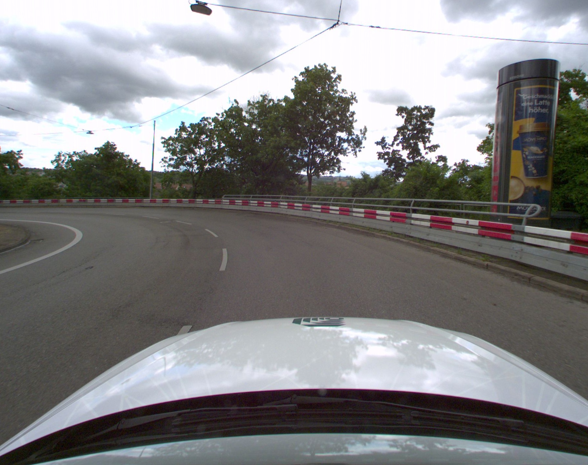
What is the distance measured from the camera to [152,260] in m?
8.54

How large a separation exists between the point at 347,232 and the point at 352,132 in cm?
1175

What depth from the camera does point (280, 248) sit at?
9.43 metres

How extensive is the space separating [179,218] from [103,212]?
45.6ft

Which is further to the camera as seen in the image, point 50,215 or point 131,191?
point 131,191

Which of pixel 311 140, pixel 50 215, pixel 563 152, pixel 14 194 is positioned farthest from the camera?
pixel 14 194

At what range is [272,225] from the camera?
1593 centimetres

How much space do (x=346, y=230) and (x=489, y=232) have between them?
20.2ft

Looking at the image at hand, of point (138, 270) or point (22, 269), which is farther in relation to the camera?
point (22, 269)

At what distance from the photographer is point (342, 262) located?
705cm

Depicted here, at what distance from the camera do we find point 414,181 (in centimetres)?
1573

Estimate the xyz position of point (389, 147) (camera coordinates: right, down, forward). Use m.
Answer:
(7.63, -6.67, 24.05)

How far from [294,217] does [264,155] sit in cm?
1066

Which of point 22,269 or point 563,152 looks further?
point 563,152

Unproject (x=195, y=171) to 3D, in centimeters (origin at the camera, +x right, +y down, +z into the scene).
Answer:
(-963, -598, 3126)

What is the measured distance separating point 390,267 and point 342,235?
16.2 feet

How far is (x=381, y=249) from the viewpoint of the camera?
828cm

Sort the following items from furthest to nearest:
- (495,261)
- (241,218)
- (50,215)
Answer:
(50,215) → (241,218) → (495,261)

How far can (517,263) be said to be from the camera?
5.73 metres

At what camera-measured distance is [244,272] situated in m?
6.65

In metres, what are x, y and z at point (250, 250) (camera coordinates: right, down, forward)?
(-1.22, 0.49, 9.27)

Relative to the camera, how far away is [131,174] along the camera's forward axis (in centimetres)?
4595

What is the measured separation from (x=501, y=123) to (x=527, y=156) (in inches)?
45.0
